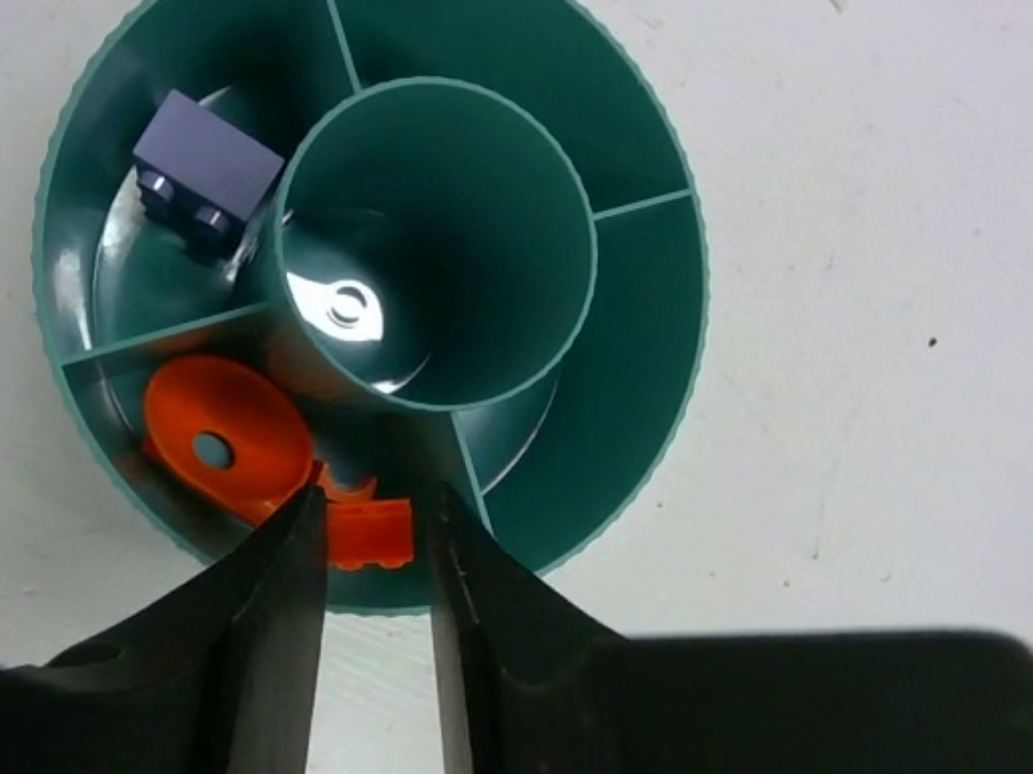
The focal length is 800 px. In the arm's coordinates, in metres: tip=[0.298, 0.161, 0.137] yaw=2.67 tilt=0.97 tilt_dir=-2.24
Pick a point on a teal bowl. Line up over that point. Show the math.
Teal bowl: at (464, 25)
Spot straight below the gripper: (377, 501)
Offset right in the image ≈ 0.031 m
Offset up in the image ≈ 0.113 m
Image right, in the arm's axes = (cos(yaw), sin(yaw)) = (cos(2.67), sin(2.67)) = (-0.891, 0.454)
Image up, in the arm's axes = (-sin(yaw), cos(yaw)) = (-0.454, -0.891)
Move = offset right × image right + offset up × image up = 0.031 × (-0.891, 0.454) + 0.113 × (-0.454, -0.891) = (-0.079, -0.087) m
Goal = tip + move = (0.298, 0.161) + (-0.079, -0.087) = (0.219, 0.074) m
Length of the move = √((-0.079)² + (-0.087)²) = 0.118 m
Lined up to begin with (within 0.02 m)? 0.118 ≥ 0.02, so no
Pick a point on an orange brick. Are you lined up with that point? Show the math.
Orange brick: at (370, 534)
Spot straight below the gripper: (377, 501)
Offset right in the image ≈ -0.002 m
Offset up in the image ≈ -0.005 m
Image right, in the arm's axes = (cos(yaw), sin(yaw)) = (cos(2.67), sin(2.67)) = (-0.891, 0.454)
Image up, in the arm's axes = (-sin(yaw), cos(yaw)) = (-0.454, -0.891)
Move = offset right × image right + offset up × image up = -0.002 × (-0.891, 0.454) + (-0.005) × (-0.454, -0.891) = (0.004, 0.004) m
Goal = tip + move = (0.298, 0.161) + (0.004, 0.004) = (0.302, 0.165) m
Length of the move = √(0.004² + 0.004²) = 0.006 m
Lined up (within 0.02 m)? 0.006 < 0.02, so yes
